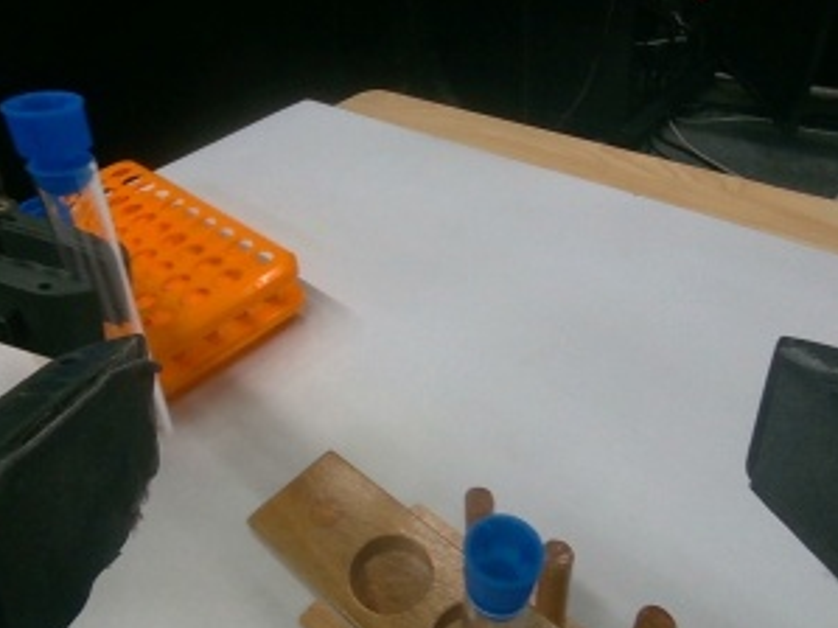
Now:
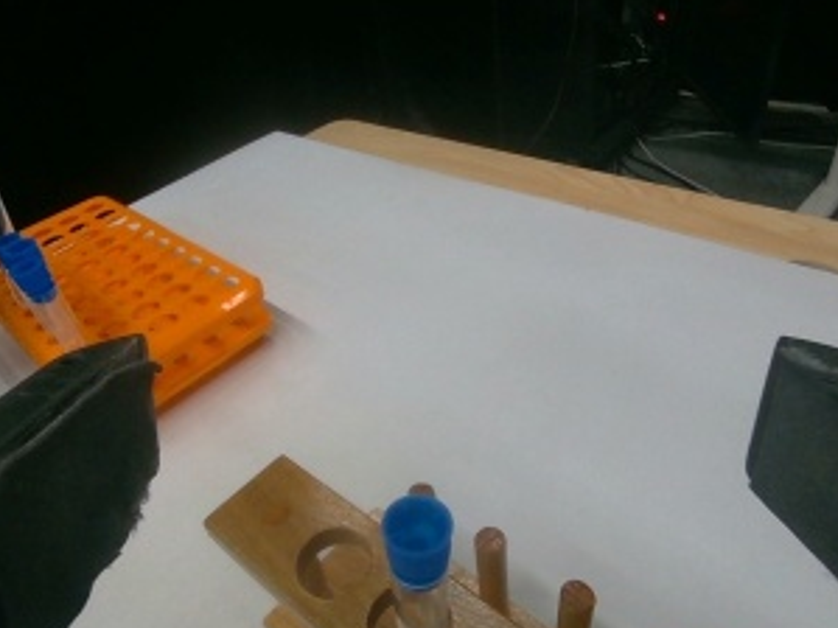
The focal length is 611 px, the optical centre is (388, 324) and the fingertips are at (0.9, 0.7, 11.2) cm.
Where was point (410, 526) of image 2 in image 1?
[494, 551]
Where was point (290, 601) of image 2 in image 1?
[341, 611]
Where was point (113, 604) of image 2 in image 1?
[140, 592]
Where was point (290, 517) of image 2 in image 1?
[340, 519]
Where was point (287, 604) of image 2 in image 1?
[331, 608]
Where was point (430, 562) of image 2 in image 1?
[515, 592]
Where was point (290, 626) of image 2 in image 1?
[326, 625]
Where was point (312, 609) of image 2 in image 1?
[369, 625]
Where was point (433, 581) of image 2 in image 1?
[514, 612]
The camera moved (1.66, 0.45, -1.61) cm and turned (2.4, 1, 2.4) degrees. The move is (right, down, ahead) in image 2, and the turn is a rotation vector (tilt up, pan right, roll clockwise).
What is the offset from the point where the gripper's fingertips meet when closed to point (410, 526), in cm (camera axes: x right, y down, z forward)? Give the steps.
In image 1: (494, 551)
Lens distortion: small
Without the rotation = (494, 551) rotated by (-2.4, -1, -2.4) degrees = (495, 575)
Shift in x = 495 - 410 = 85 px
Pixels from centre = 495 - 388 = 107 px
Depth = (focal length * move right - pixels from centre * move ahead) / shift = (611 * 1.66 - 107 * (-1.61)) / 85 = (1014.26 - (-172.27)) / 85 = 1186.53 / 85 = 14.0 cm
Right of the camera = (x - centre x) * depth / focal length = (410 - 388) * 14.0 / 611 = 0.5 cm
Down from the camera = (y - centre y) * depth / focal length = (526 - 324) * 14.0 / 611 = 4.6 cm
Offset = (right, down, depth) - fingertips = (0.5, 4.6, 14.0) - (0.9, 0.7, 11.2) = (-0.4, 3.9, 2.8) cm
Between the fingers? no
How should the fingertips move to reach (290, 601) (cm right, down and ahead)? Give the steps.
In image 1: (341, 611)
Lens distortion: small
Without the rotation = (341, 611) rotated by (-2.4, -1, -2.4) degrees = (342, 645)
Shift in x = 342 - 290 = 52 px
Pixels from centre = 342 - 388 = -46 px
Depth = (focal length * move right - pixels from centre * move ahead) / shift = (611 * 1.66 - (-46) * (-1.61)) / 52 = (1014.26 - 74.06) / 52 = 940.2 / 52 = 18.1 cm
Right of the camera = (x - centre x) * depth / focal length = (290 - 388) * 18.1 / 611 = -2.9 cm
Down from the camera = (y - centre y) * depth / focal length = (601 - 324) * 18.1 / 611 = 8.2 cm
Offset = (right, down, depth) - fingertips = (-2.9, 8.2, 18.1) - (0.9, 0.7, 11.2) = (-3.8, 7.5, 6.9) cm
Between the fingers? no
